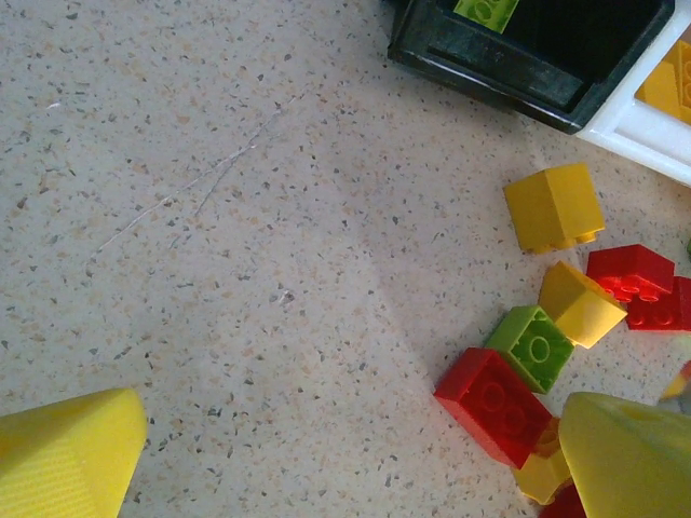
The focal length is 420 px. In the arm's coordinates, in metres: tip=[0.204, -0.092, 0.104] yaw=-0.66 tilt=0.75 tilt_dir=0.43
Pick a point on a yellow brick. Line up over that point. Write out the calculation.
Yellow brick: at (574, 301)
Going straight down, the gripper lands at: (264, 374)
Error right in the image ≈ 0.156 m
Error up in the image ≈ 0.034 m
Image right, in the arm's axes = (cos(yaw), sin(yaw)) = (cos(-0.66), sin(-0.66)) = (0.790, -0.613)
Image up, in the arm's axes = (-sin(yaw), cos(yaw)) = (0.613, 0.790)
Move = error right × image right + error up × image up = 0.156 × (0.790, -0.613) + 0.034 × (0.613, 0.790) = (0.144, -0.069) m
Target = tip + move = (0.204, -0.092) + (0.144, -0.069) = (0.348, -0.161) m
Length of the move = √(0.144² + (-0.069)²) = 0.160 m
Lined up to begin with (within 0.02 m)? 0.160 ≥ 0.02, so no
